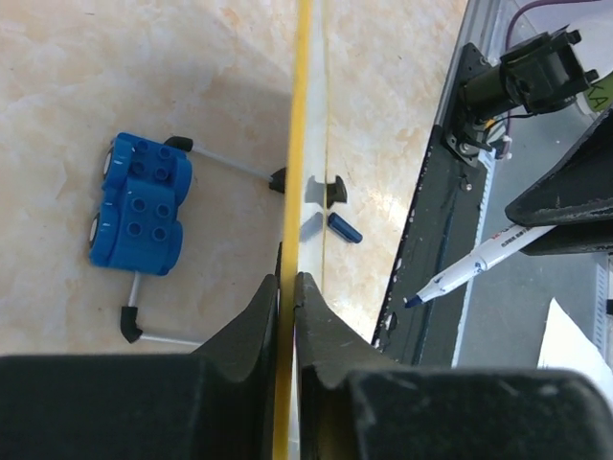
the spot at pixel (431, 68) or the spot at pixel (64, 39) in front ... the spot at pixel (64, 39)
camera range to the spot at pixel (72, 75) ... 11.2 inches
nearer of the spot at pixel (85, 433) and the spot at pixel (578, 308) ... the spot at pixel (85, 433)
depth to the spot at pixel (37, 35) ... 10.8 inches
